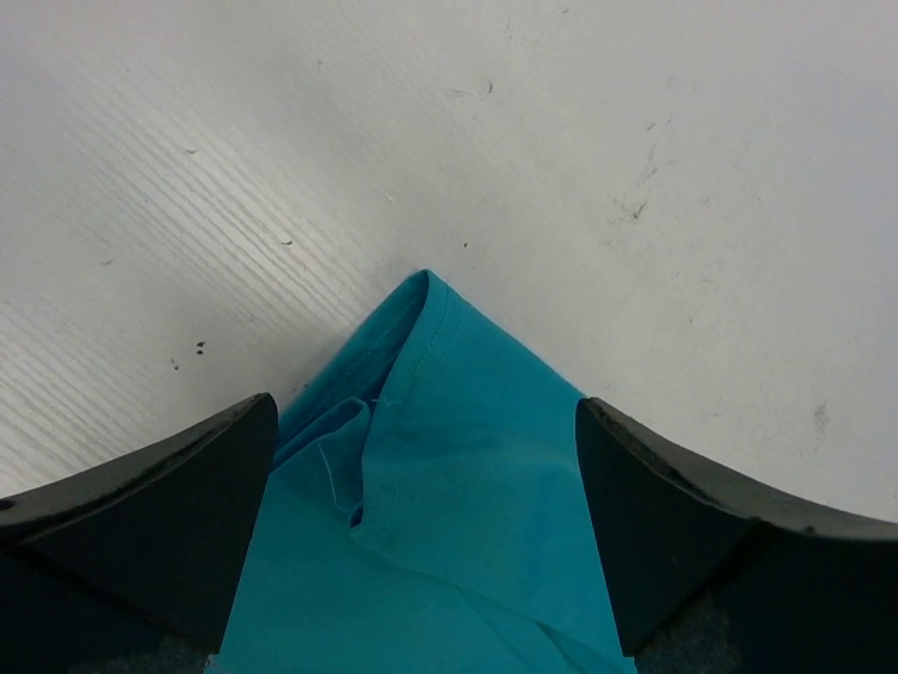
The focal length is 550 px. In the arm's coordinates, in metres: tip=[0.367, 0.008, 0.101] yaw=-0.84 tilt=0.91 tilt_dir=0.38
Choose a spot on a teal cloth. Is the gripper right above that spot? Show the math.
Teal cloth: at (425, 544)
Spot straight below the gripper: (355, 375)
Offset right in the image ≈ 0.027 m
Offset up in the image ≈ -0.069 m
Image right, in the arm's axes = (cos(yaw), sin(yaw)) = (cos(-0.84), sin(-0.84)) = (0.667, -0.745)
Image up, in the arm's axes = (-sin(yaw), cos(yaw)) = (0.745, 0.667)
Move = offset right × image right + offset up × image up = 0.027 × (0.667, -0.745) + (-0.069) × (0.745, 0.667) = (-0.033, -0.066) m
New position = tip + move = (0.367, 0.008) + (-0.033, -0.066) = (0.334, -0.058) m
Distance to move = √((-0.033)² + (-0.066)²) = 0.074 m
Lined up (within 0.02 m)? 0.074 ≥ 0.02, so no
